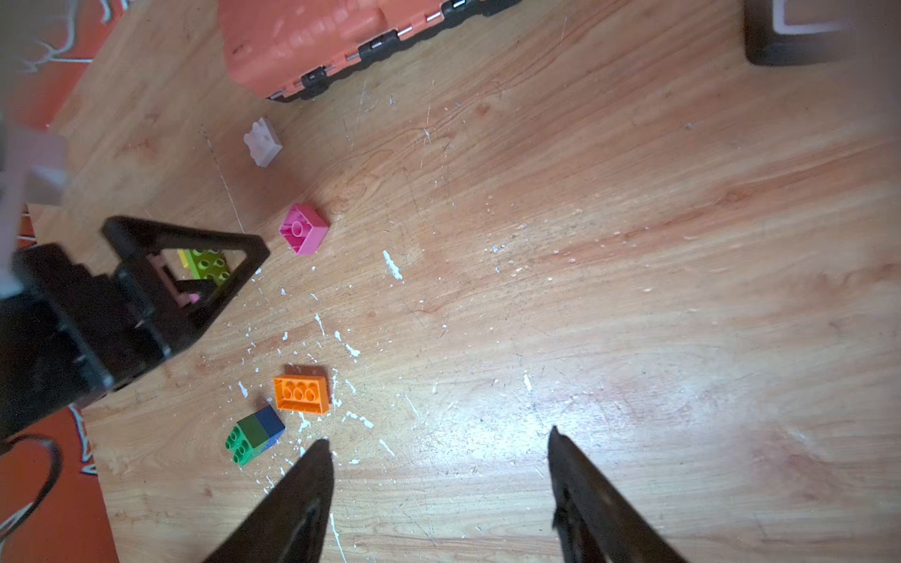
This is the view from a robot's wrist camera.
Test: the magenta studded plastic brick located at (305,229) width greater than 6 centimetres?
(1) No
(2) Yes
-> 1
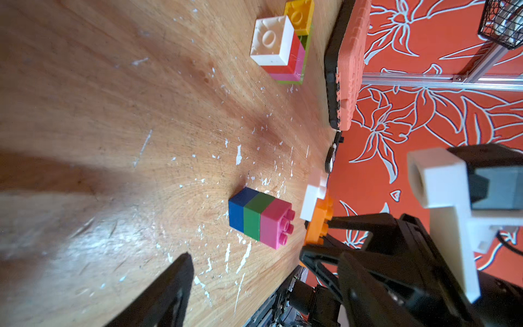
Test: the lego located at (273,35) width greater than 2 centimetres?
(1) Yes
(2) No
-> 1
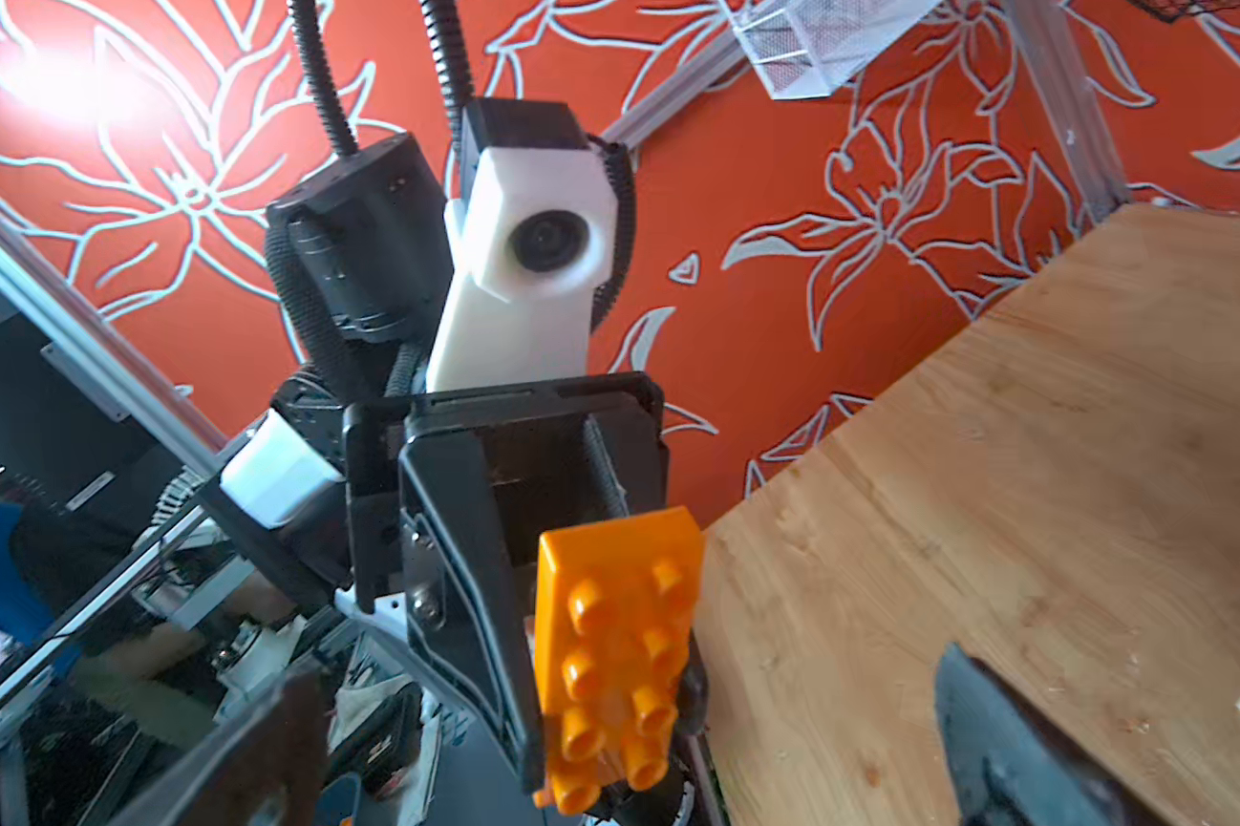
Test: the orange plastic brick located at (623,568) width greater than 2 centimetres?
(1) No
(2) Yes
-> 2
